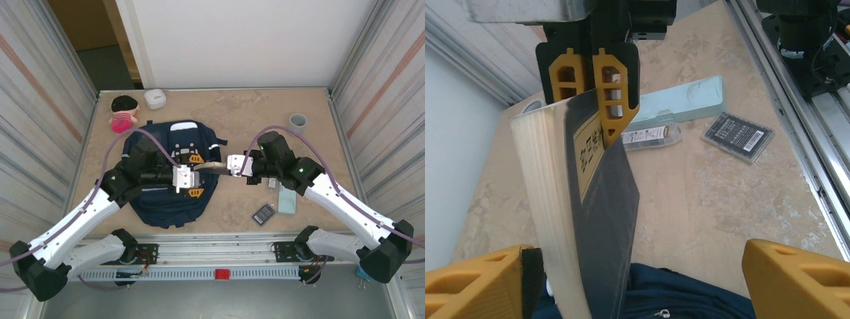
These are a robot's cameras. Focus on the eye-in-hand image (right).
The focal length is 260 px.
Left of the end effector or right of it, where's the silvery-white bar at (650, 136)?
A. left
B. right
B
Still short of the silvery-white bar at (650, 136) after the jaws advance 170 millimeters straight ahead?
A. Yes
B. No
A
